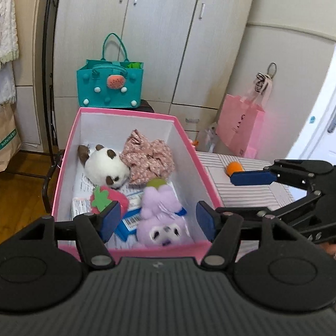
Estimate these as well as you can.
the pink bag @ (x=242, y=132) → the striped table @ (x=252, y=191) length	20.4 inches
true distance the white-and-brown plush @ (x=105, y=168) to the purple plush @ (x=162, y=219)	5.0 inches
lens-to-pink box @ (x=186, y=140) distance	13.8 inches
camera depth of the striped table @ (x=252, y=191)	18.2 inches
